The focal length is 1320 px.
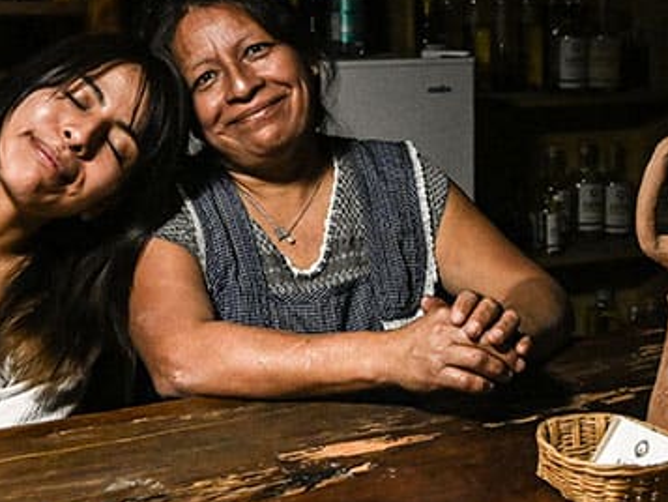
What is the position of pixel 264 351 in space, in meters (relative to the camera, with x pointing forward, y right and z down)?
(1.59, -0.08, 0.12)

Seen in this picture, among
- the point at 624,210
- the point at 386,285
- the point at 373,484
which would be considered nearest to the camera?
the point at 373,484

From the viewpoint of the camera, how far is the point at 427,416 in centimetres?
154

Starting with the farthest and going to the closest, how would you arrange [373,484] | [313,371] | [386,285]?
[386,285] → [313,371] → [373,484]

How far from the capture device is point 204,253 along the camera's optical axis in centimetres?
186

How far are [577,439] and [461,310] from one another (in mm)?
237

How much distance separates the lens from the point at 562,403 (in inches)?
63.2

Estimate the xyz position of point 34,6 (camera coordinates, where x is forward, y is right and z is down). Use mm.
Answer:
(2737, -634, -518)

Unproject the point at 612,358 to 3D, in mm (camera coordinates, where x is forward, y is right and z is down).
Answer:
(1820, 371, 143)

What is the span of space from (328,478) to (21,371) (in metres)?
0.55

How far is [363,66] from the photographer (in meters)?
3.00

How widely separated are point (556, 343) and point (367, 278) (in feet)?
0.99

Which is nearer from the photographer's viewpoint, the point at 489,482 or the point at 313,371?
the point at 489,482

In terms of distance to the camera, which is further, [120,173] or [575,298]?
[575,298]

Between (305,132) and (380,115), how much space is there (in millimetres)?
1072

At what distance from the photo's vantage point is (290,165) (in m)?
2.01

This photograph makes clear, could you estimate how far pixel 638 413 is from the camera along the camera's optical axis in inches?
61.8

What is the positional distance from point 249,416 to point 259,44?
0.65m

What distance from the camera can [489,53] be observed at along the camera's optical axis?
3.56m

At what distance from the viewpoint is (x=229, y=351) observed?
161 cm

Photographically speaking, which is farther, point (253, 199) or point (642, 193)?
point (253, 199)

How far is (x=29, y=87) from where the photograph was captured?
180cm

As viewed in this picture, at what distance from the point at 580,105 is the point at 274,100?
199 cm
